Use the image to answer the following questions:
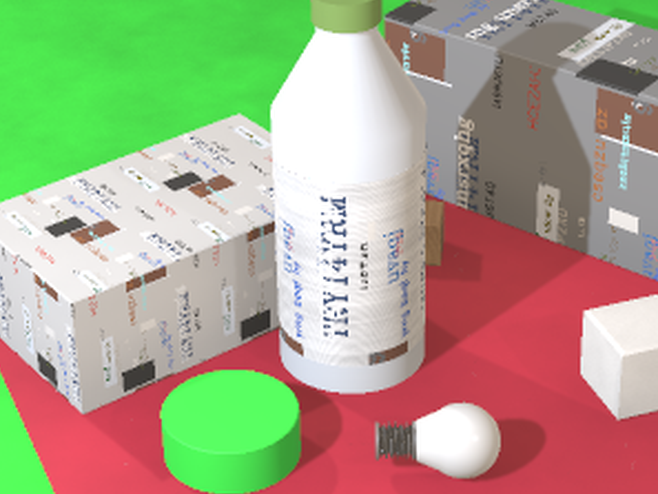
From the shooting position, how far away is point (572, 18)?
38.50 inches

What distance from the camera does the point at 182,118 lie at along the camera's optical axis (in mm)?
1105

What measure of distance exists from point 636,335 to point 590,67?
15.0cm

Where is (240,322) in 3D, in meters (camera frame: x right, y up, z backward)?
(-0.042, -0.035, -0.904)

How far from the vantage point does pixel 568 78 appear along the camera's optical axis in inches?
36.65

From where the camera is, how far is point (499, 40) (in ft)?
3.145

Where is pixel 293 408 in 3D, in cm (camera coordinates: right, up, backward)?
(-1.5, -7.0, -83.1)

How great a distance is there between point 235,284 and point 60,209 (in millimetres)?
91

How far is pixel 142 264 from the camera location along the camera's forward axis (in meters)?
0.858

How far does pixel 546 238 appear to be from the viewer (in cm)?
98.5

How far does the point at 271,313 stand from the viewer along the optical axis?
91.4cm

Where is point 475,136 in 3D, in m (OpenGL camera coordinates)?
(0.074, 0.056, -0.985)

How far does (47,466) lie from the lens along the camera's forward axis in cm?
83.6

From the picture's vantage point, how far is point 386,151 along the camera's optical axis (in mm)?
815
